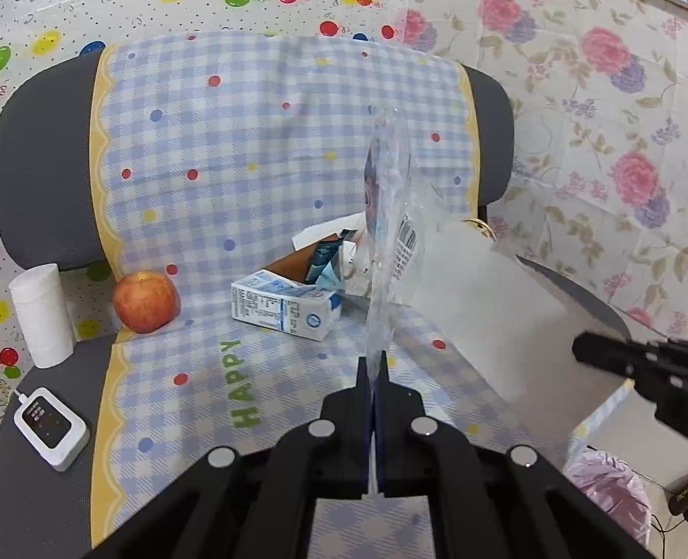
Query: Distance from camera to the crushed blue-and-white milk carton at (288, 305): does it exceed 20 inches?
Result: Nope
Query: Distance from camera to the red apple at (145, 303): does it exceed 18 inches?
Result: Nope
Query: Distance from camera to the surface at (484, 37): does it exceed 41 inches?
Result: Nope
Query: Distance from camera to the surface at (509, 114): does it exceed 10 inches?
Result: Yep
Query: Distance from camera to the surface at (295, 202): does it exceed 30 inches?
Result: Nope
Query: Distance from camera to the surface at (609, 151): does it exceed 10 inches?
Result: Yep
